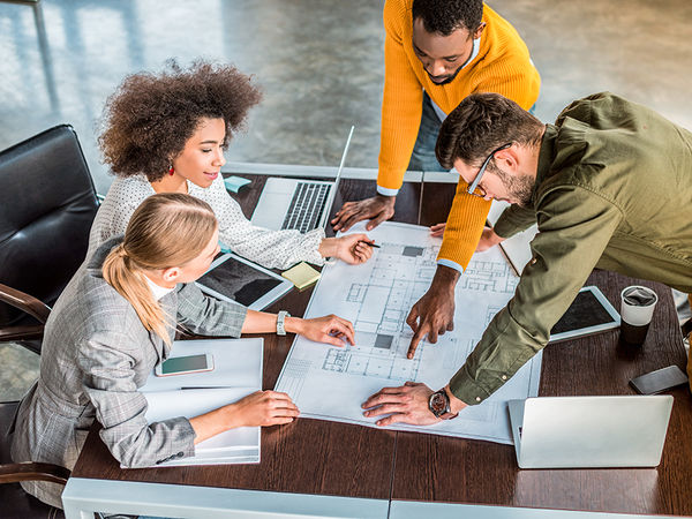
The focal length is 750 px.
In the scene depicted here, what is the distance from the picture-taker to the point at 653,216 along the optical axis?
5.25 ft

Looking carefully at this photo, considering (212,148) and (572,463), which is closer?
(572,463)

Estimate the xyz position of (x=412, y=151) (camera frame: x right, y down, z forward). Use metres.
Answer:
(0.24, -0.39, 2.69)

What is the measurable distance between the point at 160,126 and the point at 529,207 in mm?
1022

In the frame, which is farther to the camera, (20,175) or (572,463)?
(20,175)

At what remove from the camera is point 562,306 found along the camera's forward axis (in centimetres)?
154

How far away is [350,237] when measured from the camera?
85.7 inches

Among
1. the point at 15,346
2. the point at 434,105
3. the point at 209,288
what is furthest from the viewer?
the point at 15,346

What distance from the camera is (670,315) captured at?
186 cm

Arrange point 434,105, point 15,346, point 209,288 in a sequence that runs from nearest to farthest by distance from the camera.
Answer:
point 209,288 → point 434,105 → point 15,346

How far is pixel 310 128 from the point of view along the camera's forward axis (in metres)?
4.86

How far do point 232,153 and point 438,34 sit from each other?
2.90 meters

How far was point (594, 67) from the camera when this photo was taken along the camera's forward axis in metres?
5.36

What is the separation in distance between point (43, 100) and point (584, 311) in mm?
4352

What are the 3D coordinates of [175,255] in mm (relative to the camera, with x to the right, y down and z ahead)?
(-365, -9, 1603)

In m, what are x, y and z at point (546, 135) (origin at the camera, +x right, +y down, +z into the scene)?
(0.44, -0.27, 1.63)

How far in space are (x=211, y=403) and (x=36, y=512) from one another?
49cm

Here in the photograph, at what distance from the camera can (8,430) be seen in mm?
1913

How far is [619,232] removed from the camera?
1647 mm

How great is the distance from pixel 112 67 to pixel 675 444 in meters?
4.99

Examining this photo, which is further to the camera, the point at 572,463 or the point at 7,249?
the point at 7,249

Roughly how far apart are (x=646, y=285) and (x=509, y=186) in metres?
0.57

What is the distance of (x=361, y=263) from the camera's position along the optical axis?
7.00 feet
